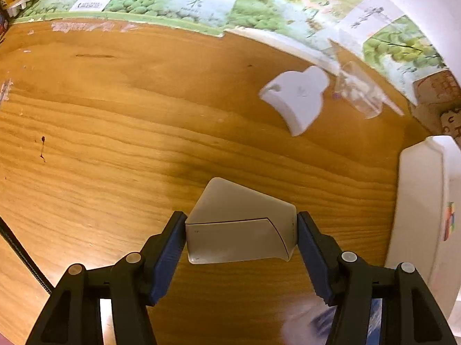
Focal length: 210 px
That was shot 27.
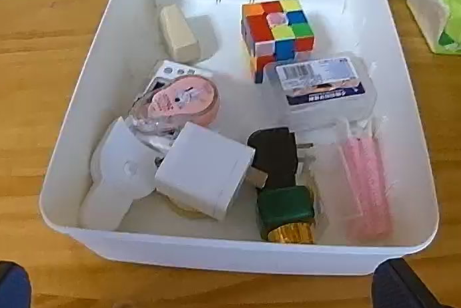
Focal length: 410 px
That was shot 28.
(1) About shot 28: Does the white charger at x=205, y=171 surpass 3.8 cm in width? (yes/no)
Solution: Yes
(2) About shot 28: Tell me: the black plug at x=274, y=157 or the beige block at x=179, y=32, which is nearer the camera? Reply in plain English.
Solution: Between the black plug at x=274, y=157 and the beige block at x=179, y=32, the lens is nearest to the black plug.
